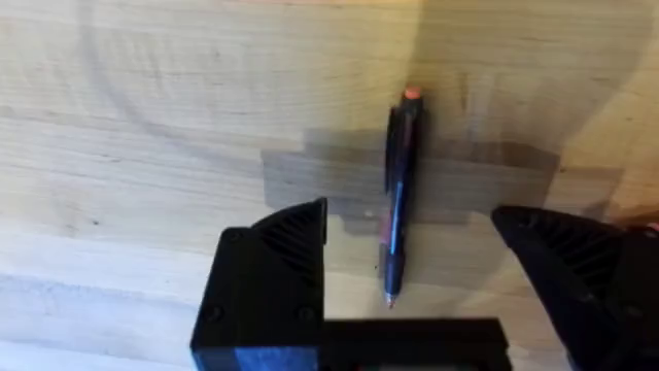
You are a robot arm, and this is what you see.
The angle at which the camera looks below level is 58 degrees.
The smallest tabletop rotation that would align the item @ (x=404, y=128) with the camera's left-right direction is 89 degrees.
